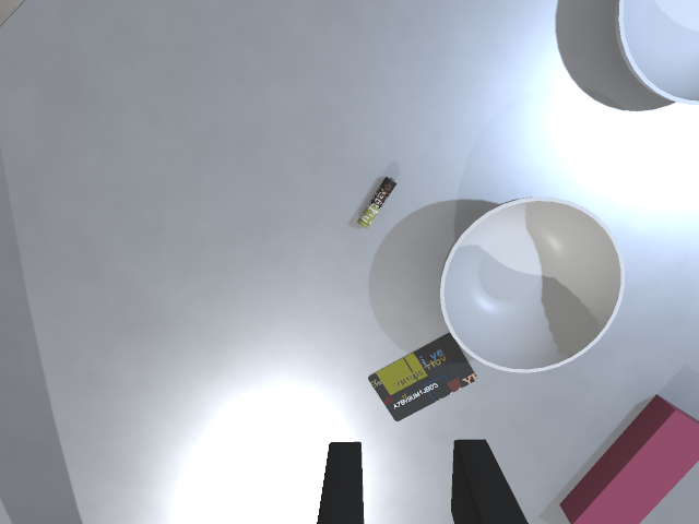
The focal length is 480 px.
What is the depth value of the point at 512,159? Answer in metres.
0.389 m

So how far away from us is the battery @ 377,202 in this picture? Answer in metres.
0.386 m

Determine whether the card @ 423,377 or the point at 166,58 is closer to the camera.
the point at 166,58

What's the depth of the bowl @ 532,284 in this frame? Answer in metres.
0.411 m

